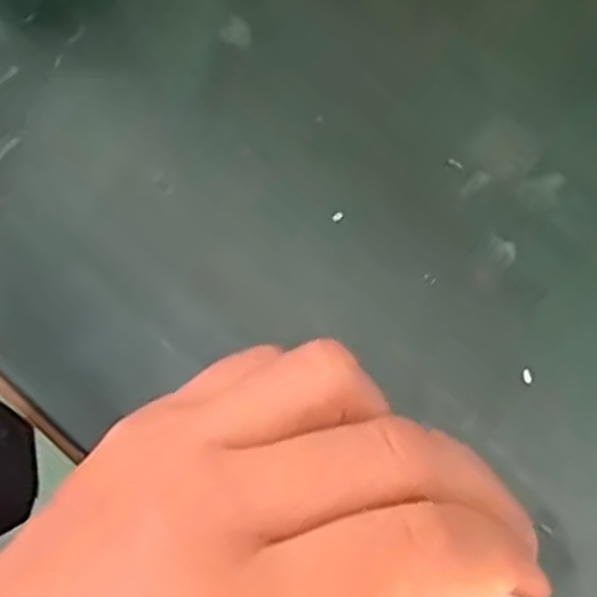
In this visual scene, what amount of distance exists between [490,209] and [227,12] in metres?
0.112

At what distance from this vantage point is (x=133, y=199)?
280 mm

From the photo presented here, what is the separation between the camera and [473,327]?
10.19 inches

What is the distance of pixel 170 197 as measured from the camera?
279 millimetres

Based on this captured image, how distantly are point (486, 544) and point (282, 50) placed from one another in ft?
0.573

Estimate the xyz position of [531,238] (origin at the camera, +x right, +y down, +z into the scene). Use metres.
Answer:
(0.070, -0.018, 0.261)

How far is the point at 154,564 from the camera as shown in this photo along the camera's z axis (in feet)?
0.582

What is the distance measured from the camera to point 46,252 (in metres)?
0.278

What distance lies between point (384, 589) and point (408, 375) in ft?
0.315

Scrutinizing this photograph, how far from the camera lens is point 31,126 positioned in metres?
0.289

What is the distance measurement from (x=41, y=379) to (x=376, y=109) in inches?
5.16

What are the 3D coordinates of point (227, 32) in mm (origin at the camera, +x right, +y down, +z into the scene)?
(-24, -90, 291)

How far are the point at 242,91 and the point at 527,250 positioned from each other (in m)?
0.105

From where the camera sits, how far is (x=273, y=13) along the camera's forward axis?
0.948ft

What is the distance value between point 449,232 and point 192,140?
0.087 metres

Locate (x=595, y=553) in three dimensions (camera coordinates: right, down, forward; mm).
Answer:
(79, 67, 238)

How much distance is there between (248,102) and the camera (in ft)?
0.932

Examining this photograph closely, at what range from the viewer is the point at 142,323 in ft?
0.888
